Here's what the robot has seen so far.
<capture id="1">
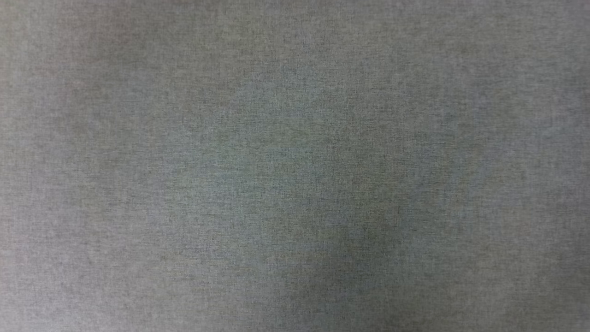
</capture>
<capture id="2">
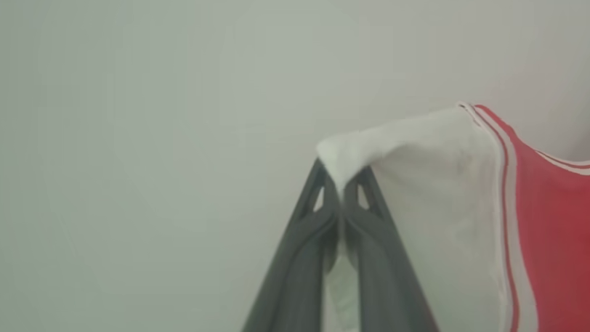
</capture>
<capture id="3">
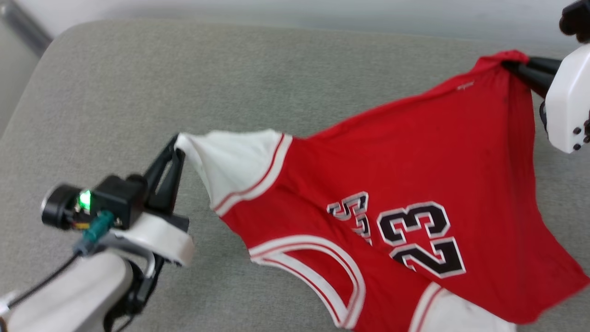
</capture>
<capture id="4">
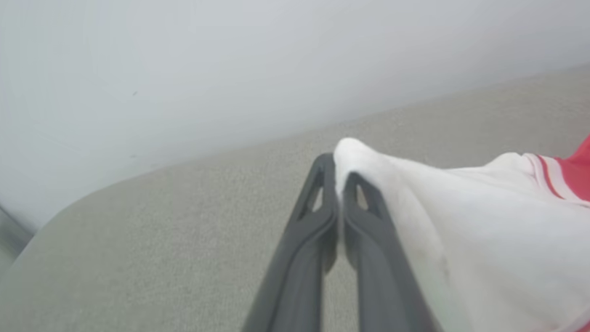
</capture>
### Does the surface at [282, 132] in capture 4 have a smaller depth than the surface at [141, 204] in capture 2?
Nope

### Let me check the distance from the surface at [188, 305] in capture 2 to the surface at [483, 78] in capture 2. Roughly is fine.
Around 345 millimetres

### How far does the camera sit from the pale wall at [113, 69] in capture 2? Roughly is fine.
Around 287 millimetres

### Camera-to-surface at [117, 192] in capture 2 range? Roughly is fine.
Around 312 millimetres

